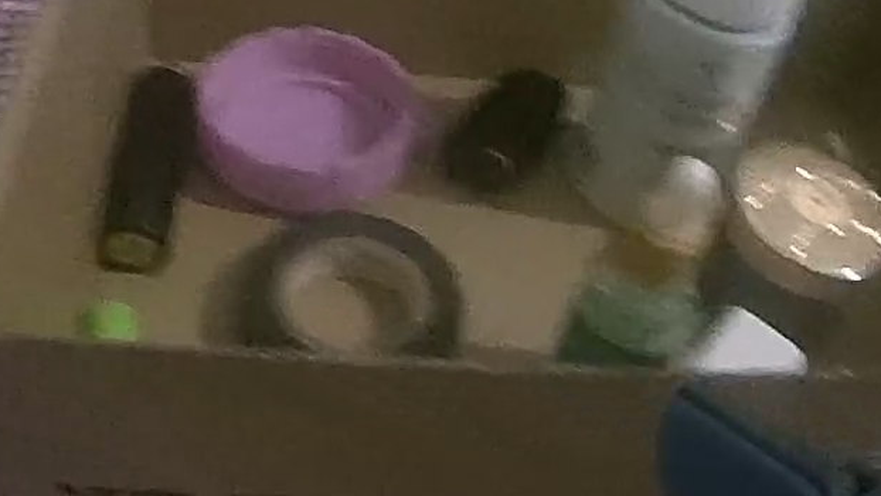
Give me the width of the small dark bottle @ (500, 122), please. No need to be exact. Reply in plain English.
About 4 cm, judging by the image.
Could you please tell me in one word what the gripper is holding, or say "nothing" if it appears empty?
Nothing
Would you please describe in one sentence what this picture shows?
A blurry view into an open cardboard box holding a round purple item, a dark ring like a roll of tape, two dark cylindrical objects, a small bright green item, a clear container and several other small things.
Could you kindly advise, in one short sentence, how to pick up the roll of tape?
Grip it gently by its ring, with one finger inside the hole and one outside.
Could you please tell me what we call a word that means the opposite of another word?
An antonym
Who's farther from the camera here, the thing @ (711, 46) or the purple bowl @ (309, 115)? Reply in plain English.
The purple bowl is farther.
